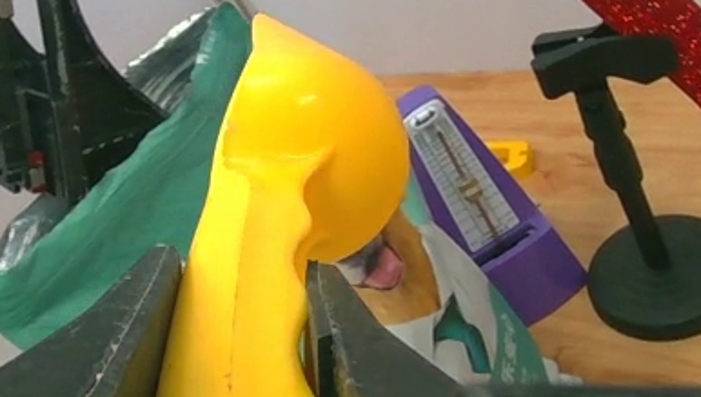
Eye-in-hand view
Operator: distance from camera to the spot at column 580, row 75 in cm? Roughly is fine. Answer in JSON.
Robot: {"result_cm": 48}
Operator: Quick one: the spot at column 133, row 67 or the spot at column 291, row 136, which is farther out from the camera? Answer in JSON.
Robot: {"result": "spot at column 133, row 67"}
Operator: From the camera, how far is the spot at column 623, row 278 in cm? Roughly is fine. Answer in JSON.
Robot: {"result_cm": 60}
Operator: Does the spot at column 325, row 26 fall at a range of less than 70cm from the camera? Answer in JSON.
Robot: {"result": false}
